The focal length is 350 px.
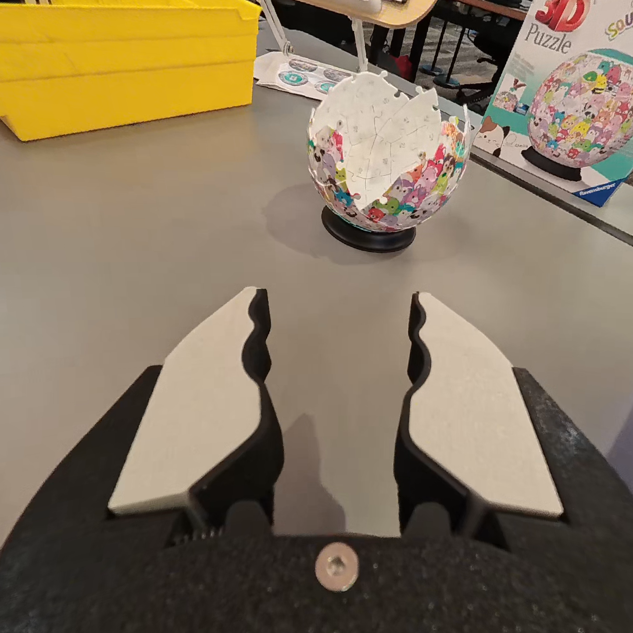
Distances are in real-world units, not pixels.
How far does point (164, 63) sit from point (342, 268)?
30.3cm

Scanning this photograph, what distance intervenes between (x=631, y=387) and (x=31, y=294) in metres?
0.414

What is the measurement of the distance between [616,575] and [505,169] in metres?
0.524

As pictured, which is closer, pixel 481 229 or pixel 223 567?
pixel 223 567

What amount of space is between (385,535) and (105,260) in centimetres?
25.6

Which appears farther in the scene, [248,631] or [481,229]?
[481,229]

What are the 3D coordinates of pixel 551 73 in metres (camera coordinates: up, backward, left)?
(0.284, -0.399, -0.278)

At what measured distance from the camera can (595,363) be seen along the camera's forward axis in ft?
0.816

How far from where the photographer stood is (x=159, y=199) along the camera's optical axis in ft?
1.069

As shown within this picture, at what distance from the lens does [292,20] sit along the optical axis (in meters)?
1.428

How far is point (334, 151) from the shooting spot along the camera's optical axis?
0.811 ft

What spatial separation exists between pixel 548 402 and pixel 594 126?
47.9cm

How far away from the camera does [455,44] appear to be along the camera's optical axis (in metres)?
3.841

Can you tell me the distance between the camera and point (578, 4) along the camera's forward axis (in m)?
0.357

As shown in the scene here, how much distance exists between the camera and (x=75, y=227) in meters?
0.288

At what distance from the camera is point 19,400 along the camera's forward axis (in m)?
0.194

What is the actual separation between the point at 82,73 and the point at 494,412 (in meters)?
0.447

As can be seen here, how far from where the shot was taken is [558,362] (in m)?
0.246

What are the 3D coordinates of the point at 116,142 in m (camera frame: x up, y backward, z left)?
(0.178, -0.384, 0.202)

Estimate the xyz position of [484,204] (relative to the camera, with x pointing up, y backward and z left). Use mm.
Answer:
(127, -390, -194)
